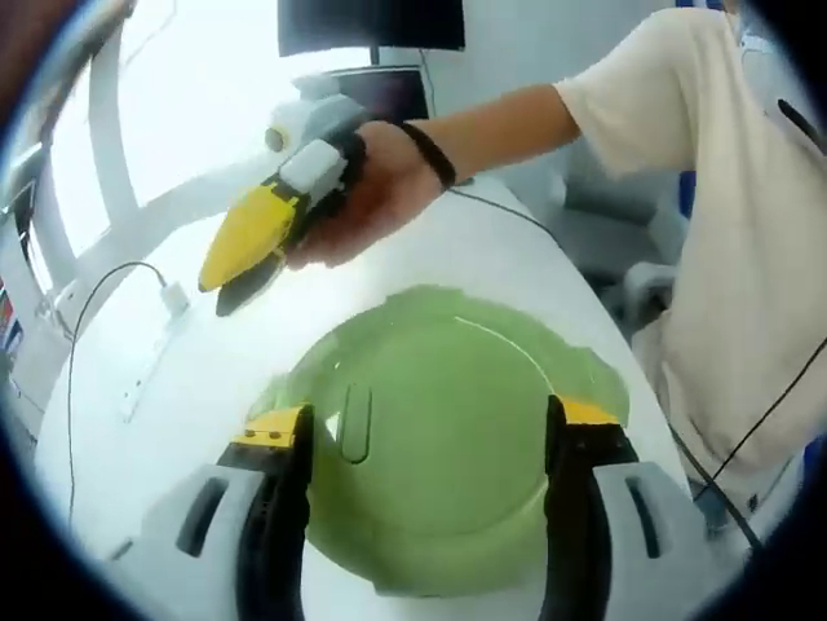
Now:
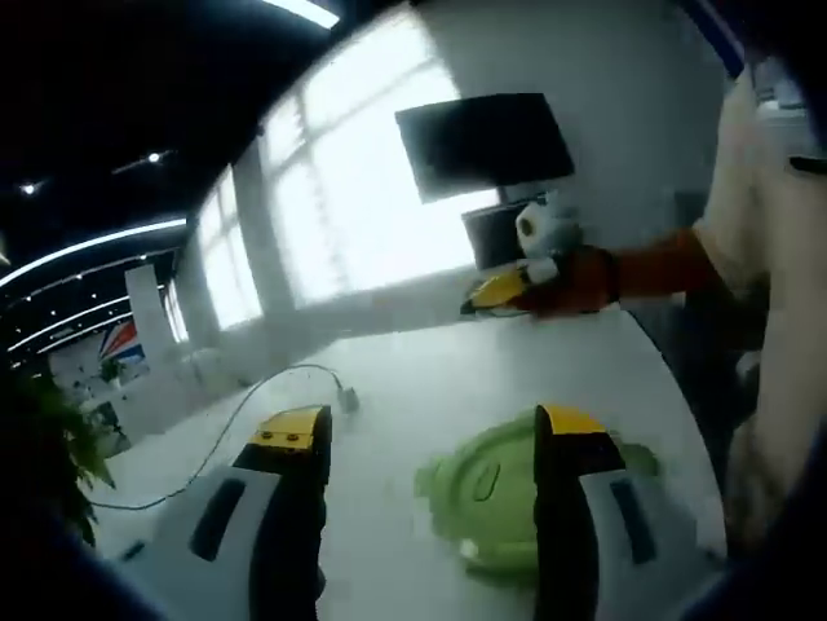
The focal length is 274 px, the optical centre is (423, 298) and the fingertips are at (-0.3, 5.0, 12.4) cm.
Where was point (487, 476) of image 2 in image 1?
[352, 415]
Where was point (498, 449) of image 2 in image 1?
[357, 363]
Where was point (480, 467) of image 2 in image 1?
[337, 395]
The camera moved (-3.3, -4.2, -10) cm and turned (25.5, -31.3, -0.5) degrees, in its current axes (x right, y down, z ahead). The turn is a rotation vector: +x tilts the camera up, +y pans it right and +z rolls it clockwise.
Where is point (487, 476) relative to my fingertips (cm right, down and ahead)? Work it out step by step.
Match in image 1: (352, 415)
Lens distortion: too large to triangulate
Estimated depth ≈ 19.6 cm
Right of the camera ≈ 5.6 cm
Down from the camera ≈ 15.5 cm
From the fingertips = (right, down, depth) − fingertips = (5.6, 15.5, 19.6) − (-0.3, 5.0, 12.4) = (5.9, 10.5, 7.2) cm
Between the fingers? no
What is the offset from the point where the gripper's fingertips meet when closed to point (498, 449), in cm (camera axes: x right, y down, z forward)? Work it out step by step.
Match in image 1: (357, 363)
Lens distortion: too large to triangulate
Estimated depth ≈ 22.4 cm
Right of the camera ≈ 7.1 cm
Down from the camera ≈ 14.3 cm
From the fingertips = (right, down, depth) − fingertips = (7.1, 14.3, 22.4) − (-0.3, 5.0, 12.4) = (7.4, 9.3, 10.0) cm
Between the fingers? no
